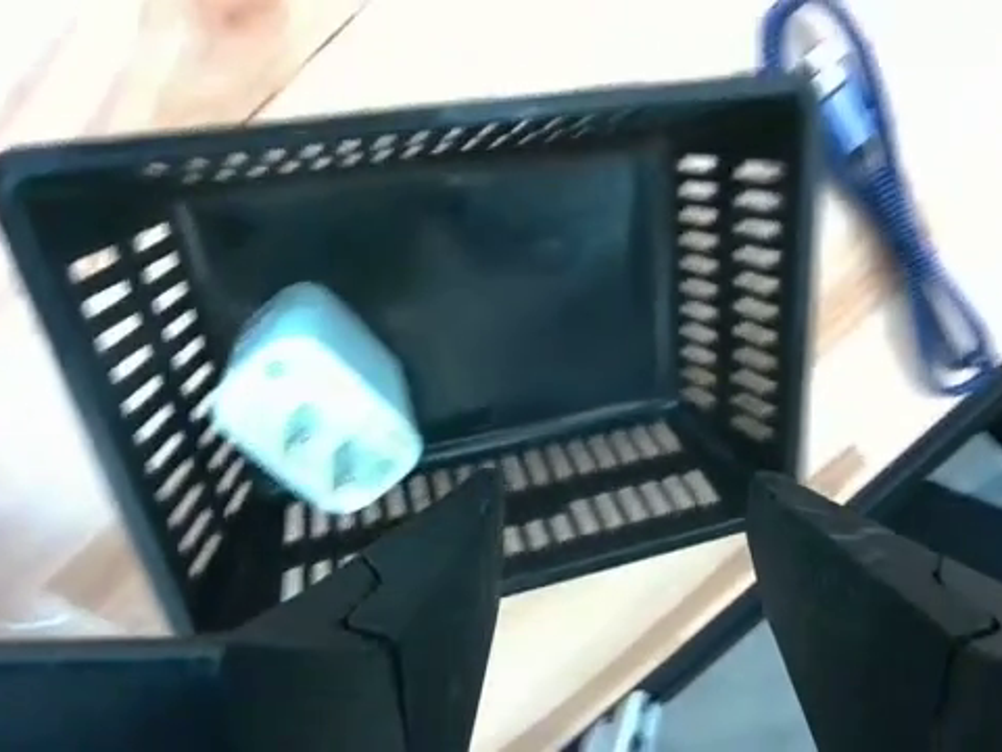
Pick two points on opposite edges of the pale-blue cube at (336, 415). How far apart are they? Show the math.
Real span: about 4.7 cm
Edge pixels: (242, 333), (404, 475)
Span in the image = sqrt((404 - 242)^2 + (475 - 333)^2) = 215 px
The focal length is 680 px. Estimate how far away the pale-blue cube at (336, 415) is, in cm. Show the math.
Depth = focal length * real span / span in the image = 680 * 4.7 / 215 = 14.9 cm
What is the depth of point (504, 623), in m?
0.239
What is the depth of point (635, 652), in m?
0.267
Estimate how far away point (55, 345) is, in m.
0.115
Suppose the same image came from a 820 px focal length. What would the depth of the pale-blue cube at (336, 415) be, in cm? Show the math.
Depth = focal length * real span / span in the image = 820 * 4.7 / 215 = 17.9 cm
